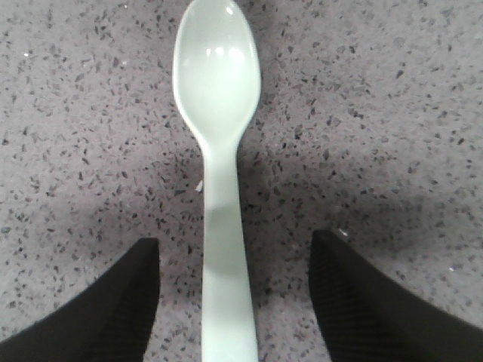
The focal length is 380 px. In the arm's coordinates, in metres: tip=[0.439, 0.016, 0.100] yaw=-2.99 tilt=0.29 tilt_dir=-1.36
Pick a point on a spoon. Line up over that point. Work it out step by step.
Spoon: pixel (215, 62)
Going straight down, the gripper lands at: (232, 235)
Offset right in the picture ≈ -0.008 m
Offset up in the picture ≈ 0.068 m
Picture right, in the arm's axes = (cos(yaw), sin(yaw)) = (cos(-2.99), sin(-2.99)) = (-0.989, -0.151)
Picture up, in the arm's axes = (-sin(yaw), cos(yaw)) = (0.151, -0.989)
Move = offset right × picture right + offset up × picture up = -0.008 × (-0.989, -0.151) + 0.068 × (0.151, -0.989) = (0.018, -0.066) m
New position = tip + move = (0.439, 0.016) + (0.018, -0.066) = (0.457, -0.050) m
Length of the move = √(0.018² + (-0.066)²) = 0.068 m
Lined up before the move (within 0.02 m)? 0.068 ≥ 0.02, so no
